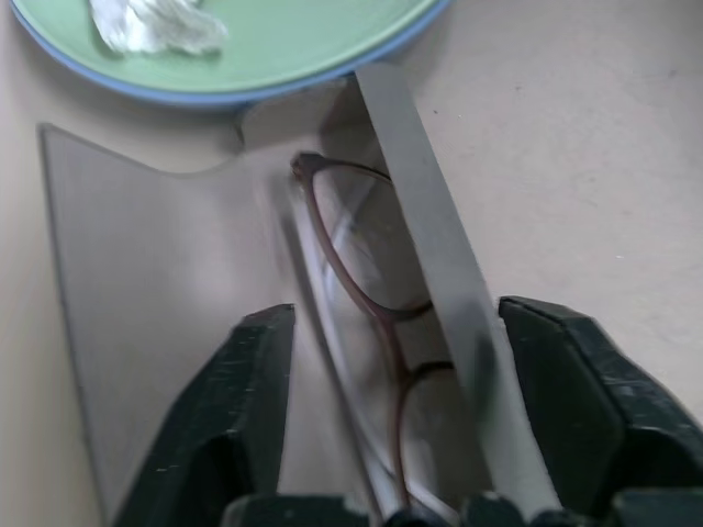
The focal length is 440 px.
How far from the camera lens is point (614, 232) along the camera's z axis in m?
0.142

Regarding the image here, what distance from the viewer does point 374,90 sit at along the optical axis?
14.0cm

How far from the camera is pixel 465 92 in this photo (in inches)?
6.38

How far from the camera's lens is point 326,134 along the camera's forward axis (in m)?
0.159

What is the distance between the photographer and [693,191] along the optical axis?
14.3 centimetres

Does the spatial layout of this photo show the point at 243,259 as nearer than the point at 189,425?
No

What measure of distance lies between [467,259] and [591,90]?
9.3 cm

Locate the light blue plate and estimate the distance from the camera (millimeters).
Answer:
(164, 93), 142 millimeters

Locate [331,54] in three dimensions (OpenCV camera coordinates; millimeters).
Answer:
(-7, -74, 150)

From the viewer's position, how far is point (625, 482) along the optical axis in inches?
2.51

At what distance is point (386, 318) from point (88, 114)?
14.8 cm

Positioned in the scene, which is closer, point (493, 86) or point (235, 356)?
point (235, 356)

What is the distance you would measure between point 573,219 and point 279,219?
10.0cm

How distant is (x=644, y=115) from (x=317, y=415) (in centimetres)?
15.3

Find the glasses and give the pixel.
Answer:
[368,298]

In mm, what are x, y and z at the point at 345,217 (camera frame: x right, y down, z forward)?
(-2, -16, 146)

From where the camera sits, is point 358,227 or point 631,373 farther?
point 358,227

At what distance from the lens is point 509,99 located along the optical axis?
160 mm

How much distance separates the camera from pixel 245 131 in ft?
0.505
